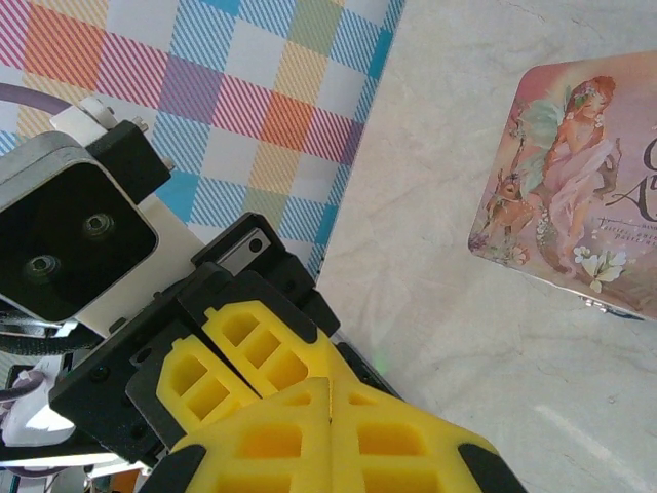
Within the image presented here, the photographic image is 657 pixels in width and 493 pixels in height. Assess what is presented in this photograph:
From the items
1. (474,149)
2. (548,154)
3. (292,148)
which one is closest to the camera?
(548,154)

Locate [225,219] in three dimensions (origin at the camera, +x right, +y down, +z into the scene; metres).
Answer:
(-0.184, -0.054, 0.754)

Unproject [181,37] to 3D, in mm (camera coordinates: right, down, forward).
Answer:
(-221, -326, 619)

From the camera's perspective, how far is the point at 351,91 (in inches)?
30.54

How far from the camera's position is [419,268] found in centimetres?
56.7

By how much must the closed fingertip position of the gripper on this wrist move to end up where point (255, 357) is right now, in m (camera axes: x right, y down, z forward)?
(-0.022, -0.001, 0.030)

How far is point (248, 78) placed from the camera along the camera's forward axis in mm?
684

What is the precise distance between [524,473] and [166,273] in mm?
419

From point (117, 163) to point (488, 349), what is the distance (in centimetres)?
44.0

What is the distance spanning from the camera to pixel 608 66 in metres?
0.305

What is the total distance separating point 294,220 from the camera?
2.689 ft

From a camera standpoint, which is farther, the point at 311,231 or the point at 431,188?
the point at 311,231

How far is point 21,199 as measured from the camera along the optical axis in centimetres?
9.9

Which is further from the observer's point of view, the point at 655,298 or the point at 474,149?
the point at 474,149

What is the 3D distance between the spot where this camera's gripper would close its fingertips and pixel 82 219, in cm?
8.3

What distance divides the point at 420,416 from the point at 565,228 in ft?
0.996

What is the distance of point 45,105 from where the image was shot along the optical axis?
15.5 cm

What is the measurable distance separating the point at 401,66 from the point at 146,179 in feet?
2.064

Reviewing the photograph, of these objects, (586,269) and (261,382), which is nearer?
(261,382)

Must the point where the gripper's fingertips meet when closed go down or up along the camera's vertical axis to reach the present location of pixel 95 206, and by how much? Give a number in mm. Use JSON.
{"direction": "up", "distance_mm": 47}

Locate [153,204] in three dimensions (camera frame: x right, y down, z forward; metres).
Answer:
(-0.062, -0.016, 0.145)

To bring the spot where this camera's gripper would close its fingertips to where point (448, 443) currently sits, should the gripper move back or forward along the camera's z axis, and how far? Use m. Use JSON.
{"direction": "back", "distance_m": 0.029}

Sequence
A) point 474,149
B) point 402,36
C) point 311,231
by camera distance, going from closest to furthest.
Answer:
1. point 474,149
2. point 402,36
3. point 311,231

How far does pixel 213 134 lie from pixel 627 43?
1.868ft

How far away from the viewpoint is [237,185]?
2.431ft

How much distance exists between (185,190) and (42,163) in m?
0.626

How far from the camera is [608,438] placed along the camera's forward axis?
13.58 inches
